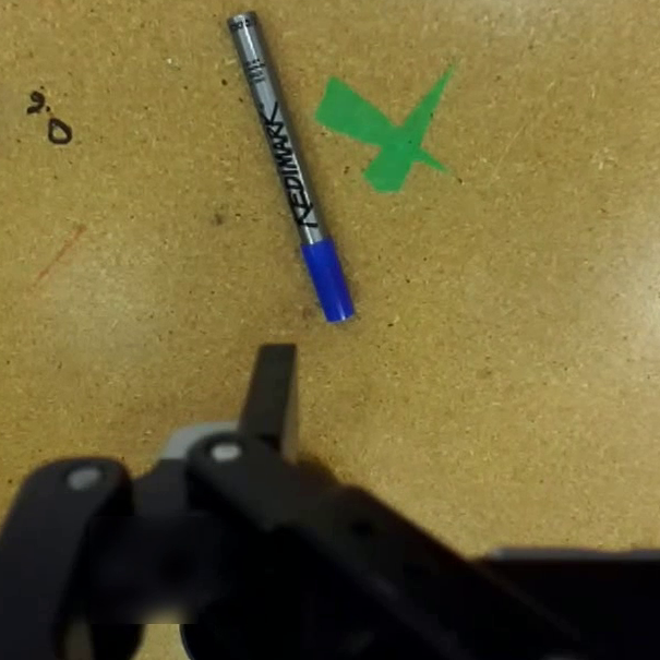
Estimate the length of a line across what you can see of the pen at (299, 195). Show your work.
Real size ~ 16.0 cm
Edges: (239, 14), (341, 320)
Size in pixels = sqrt((341 - 239)**2 + (320 - 14)**2) = 323 px
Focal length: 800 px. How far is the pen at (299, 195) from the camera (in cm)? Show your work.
Depth = focal length * real size / size in pixels = 800 * 16.0 / 323 = 39.6 cm
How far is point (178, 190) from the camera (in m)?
0.419
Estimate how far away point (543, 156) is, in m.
0.410
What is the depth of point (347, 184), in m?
0.415
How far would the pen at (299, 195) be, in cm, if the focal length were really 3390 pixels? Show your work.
Depth = focal length * real size / size in pixels = 3390 * 16.0 / 323 = 167.9 cm
